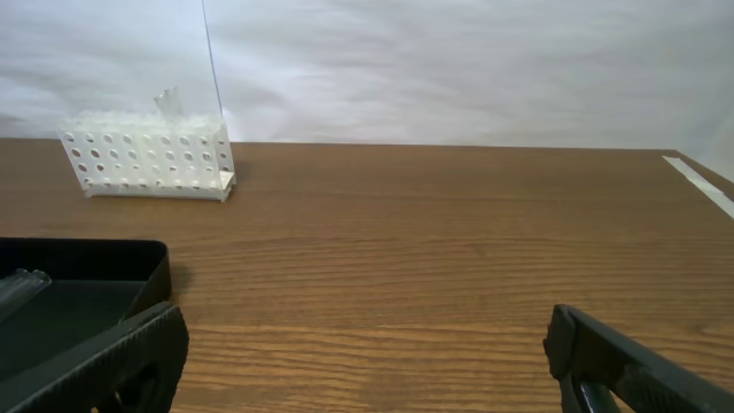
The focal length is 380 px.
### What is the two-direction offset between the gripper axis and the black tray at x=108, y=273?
237 mm to the left; 137 mm down

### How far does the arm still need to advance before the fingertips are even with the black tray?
193 mm

